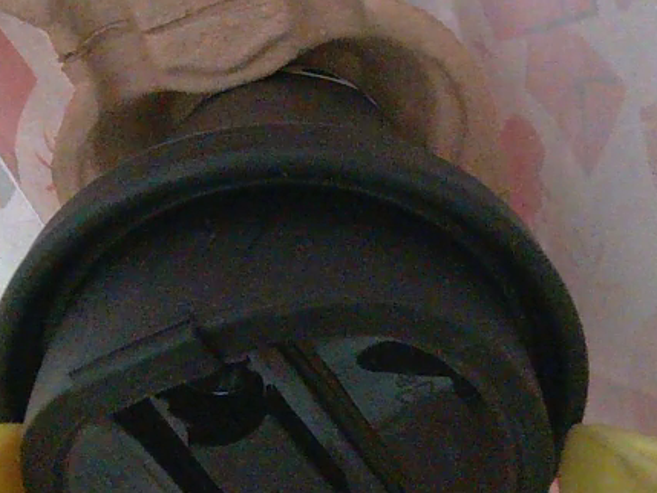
Input: The spot at (160, 60) nearer to the lens than the spot at (121, 184)?
A. Yes
B. No
Output: B
Input: What depth does the camera see the spot at (228, 447) at?
A. 2.2 inches
B. 3.2 inches
Output: B
Input: What's the camera's distance to the spot at (535, 334)?
A. 7.3 inches
B. 3.7 inches
C. 2.6 inches
D. 5.2 inches
Output: B
Input: Give the depth of the spot at (45, 464) relative to the camera.
A. 3.0 inches
B. 4.9 inches
Output: A
Input: At what distance from the camera does the spot at (314, 228) appear?
A. 3.0 inches
B. 0.9 inches
C. 1.7 inches
D. 0.5 inches
Output: A
Input: Q: distance between the spot at (228, 447) and the spot at (160, 60)?
A. 0.7 inches
B. 1.1 inches
C. 3.4 inches
D. 2.0 inches
Output: C
Input: Looking at this photo, what's the depth of the spot at (52, 342)?
A. 11.8 inches
B. 1.7 inches
C. 3.2 inches
D. 6.2 inches
Output: C
Input: Measure the straight-line distance from the spot at (121, 184) to the spot at (45, 464).
A. 2.2 inches
B. 4.9 inches
C. 3.3 inches
D. 1.5 inches
Output: D
